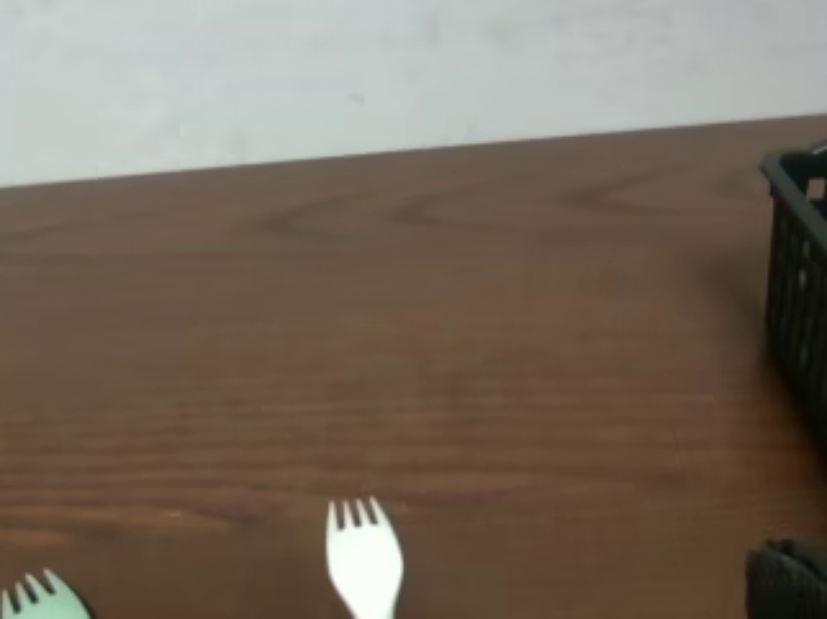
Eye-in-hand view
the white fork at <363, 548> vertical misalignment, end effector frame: Down 14 centimeters.
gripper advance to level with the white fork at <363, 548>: 15 centimeters.
